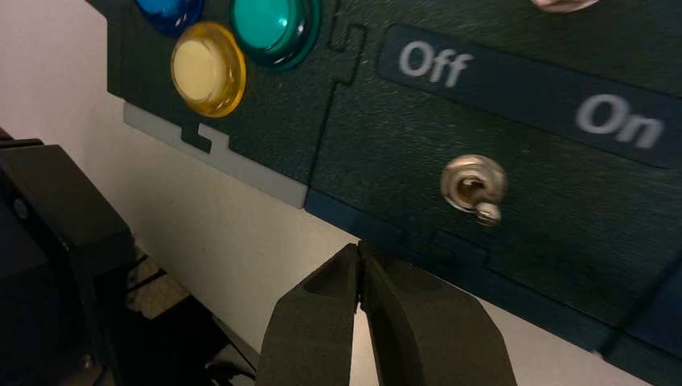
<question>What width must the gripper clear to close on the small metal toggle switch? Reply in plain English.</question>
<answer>The small metal toggle switch is roughly 0.017 meters across.</answer>
